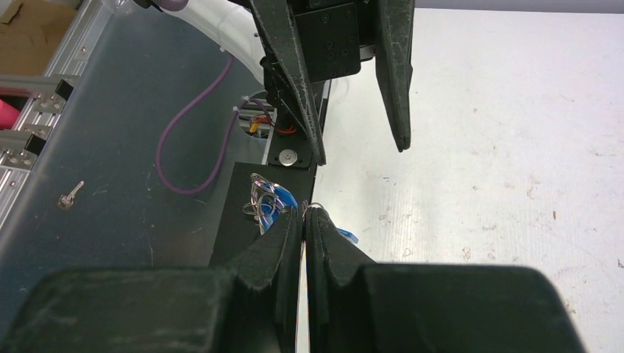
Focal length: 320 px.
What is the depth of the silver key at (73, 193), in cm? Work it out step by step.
True size ≈ 5.4 cm
Opposite edges: (59, 207), (84, 183)
Size in pixels = √((84 − 59)² + (207 − 183)²) = 35 px
Depth = focal length × true size / size in pixels = 320 × 5.4 / 35 = 49.4 cm
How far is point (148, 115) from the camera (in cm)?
58.2
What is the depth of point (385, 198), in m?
0.48
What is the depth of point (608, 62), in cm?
52.9
